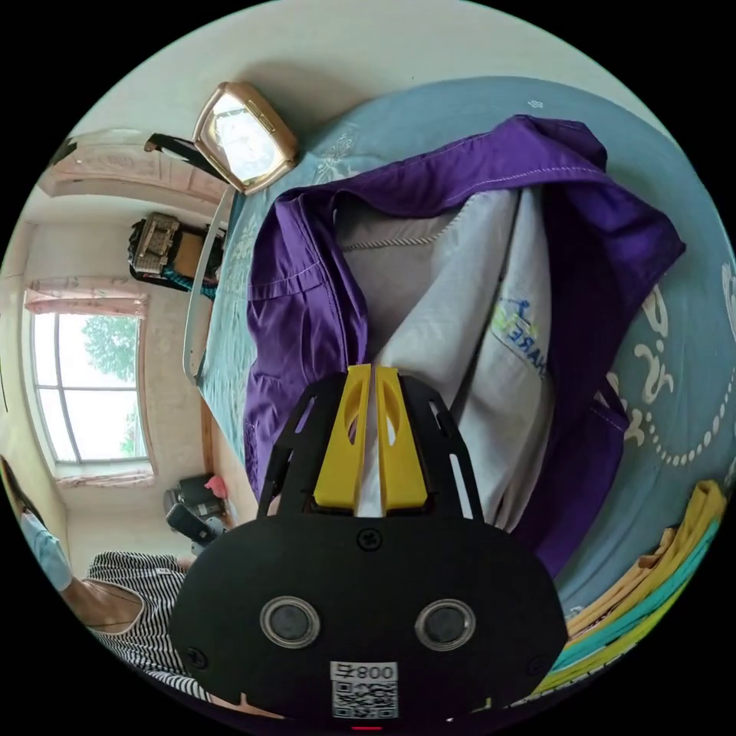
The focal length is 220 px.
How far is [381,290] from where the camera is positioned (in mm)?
257

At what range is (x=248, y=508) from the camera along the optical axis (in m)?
2.244

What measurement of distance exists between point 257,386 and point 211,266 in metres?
2.299

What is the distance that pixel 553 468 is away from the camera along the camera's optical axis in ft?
0.444

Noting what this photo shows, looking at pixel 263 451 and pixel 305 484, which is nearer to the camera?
pixel 305 484

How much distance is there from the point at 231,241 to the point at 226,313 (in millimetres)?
362

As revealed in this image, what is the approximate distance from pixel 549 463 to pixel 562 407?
0.164ft

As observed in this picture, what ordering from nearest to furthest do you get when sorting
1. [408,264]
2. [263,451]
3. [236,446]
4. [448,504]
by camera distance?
[448,504] → [408,264] → [263,451] → [236,446]

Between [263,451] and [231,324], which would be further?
[231,324]

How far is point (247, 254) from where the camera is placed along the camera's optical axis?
0.576 m

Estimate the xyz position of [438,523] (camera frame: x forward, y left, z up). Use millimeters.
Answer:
(48, -18, -40)

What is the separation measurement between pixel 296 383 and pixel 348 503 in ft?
0.957

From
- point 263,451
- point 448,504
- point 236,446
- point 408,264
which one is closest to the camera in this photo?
point 448,504

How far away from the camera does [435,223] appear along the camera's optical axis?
8.53 inches

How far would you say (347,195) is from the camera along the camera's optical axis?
261 mm

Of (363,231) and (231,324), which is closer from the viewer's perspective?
(363,231)

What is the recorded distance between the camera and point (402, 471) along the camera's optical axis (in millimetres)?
68

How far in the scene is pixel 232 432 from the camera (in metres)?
0.593

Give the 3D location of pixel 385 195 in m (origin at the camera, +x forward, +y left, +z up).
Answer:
(0.238, -0.018, 0.247)

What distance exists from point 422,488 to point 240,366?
632 millimetres

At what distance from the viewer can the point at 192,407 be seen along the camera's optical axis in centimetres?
270.0

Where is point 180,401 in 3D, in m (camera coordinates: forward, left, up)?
(2.511, 2.924, -0.415)

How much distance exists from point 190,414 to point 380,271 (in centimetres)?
386.4
